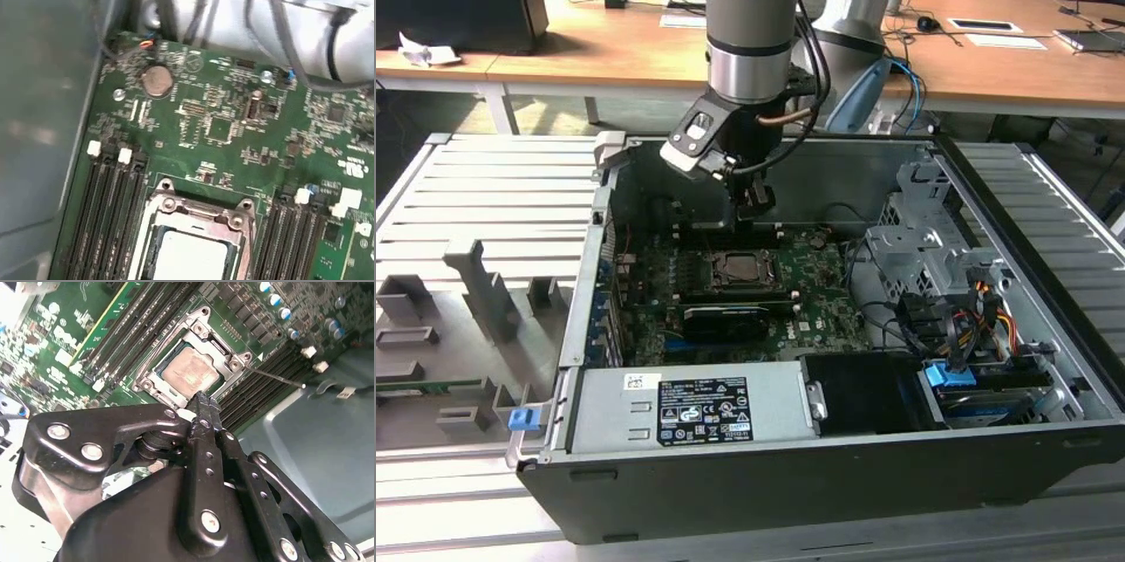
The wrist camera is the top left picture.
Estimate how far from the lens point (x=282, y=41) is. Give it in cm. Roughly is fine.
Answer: It's roughly 20 cm from the lens.
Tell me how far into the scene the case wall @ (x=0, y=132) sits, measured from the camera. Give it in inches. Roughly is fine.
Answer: Depth: 5 in.
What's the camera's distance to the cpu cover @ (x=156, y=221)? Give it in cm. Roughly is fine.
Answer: Roughly 22 cm from the viewpoint.
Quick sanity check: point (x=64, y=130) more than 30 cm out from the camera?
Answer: no
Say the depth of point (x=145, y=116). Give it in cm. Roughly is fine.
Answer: Somewhere near 24 cm.
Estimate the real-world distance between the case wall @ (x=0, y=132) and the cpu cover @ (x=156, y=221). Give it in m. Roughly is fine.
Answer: I'd say 0.12 m.
